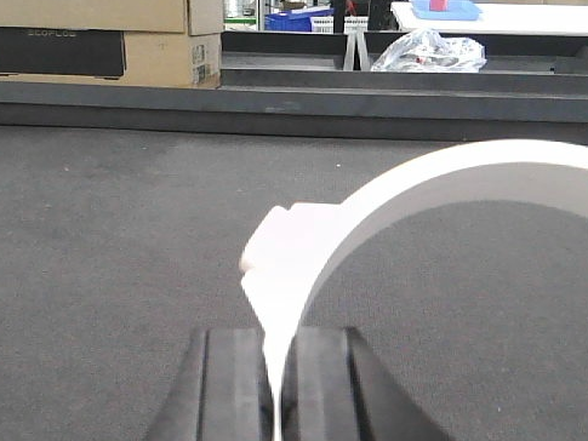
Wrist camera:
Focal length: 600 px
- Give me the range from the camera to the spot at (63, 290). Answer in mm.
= 628
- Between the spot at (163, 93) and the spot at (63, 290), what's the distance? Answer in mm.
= 485
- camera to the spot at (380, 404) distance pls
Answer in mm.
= 91
